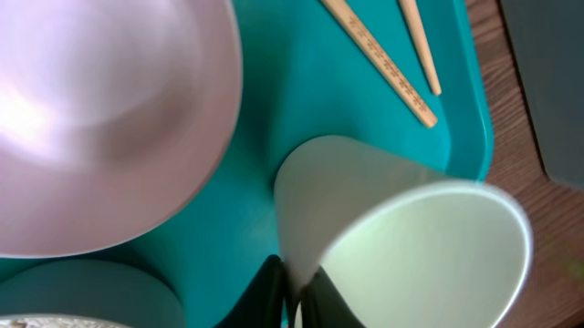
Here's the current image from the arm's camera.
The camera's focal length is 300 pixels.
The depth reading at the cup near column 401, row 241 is 12.6 centimeters.
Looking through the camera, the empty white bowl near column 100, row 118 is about 12.1 centimeters away.
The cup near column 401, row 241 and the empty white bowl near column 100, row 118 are 13.6 centimeters apart.
